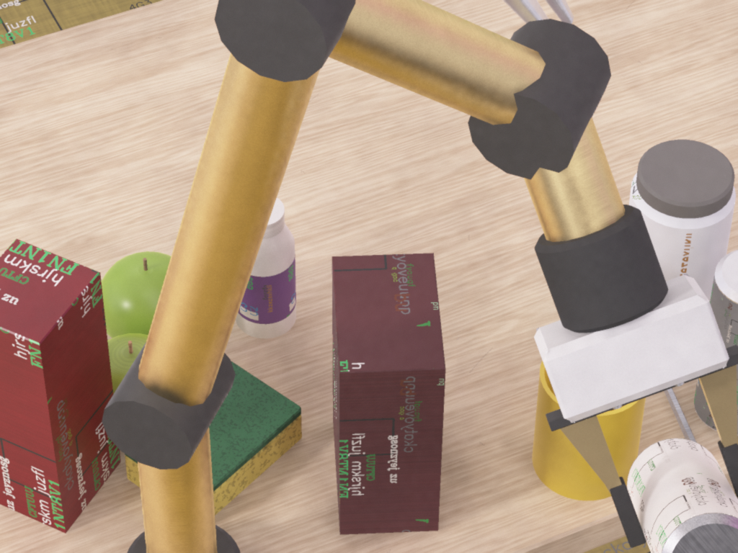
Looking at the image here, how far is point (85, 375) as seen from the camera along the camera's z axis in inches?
58.71

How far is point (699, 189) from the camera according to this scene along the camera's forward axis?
159.1 centimetres

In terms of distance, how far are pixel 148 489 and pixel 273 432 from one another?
0.553 feet

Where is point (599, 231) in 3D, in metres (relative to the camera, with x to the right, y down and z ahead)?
(0.116, -0.023, 1.215)

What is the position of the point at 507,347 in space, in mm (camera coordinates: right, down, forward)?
(96, 49, 1664)

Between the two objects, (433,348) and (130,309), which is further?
(130,309)

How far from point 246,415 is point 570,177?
0.434 metres

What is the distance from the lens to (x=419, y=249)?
172.8cm

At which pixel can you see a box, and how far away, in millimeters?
[52, 386], 1454 millimeters

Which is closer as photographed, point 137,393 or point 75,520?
point 137,393

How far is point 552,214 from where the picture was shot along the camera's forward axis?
122.1cm

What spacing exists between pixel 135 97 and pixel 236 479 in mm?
397

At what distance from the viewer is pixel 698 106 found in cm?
183.4

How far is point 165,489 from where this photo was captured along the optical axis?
140.7 cm

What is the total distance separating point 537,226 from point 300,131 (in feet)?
0.657

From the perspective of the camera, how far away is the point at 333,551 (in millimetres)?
1543

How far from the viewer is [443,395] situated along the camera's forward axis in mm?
1456

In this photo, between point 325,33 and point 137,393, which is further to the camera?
point 137,393
